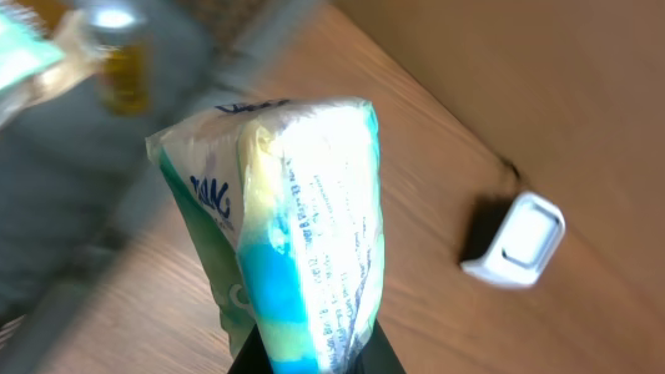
Could you estimate how far pixel column 614, row 350 is from the camera? (in centimeters)
Answer: 72.0
For this photo, is pixel column 325, row 180 or pixel column 165, row 237 closer to the camera?
Answer: pixel column 325, row 180
Which is at a greater distance from the camera, pixel column 338, row 246 or pixel column 283, row 23?
Answer: pixel column 283, row 23
Which is the more distant of pixel column 461, row 47 and pixel column 498, row 357?
Answer: pixel column 498, row 357
Based on this photo, what's the distance between pixel column 338, row 246 and pixel column 461, row 47? (in centimeters)
Answer: 51.9
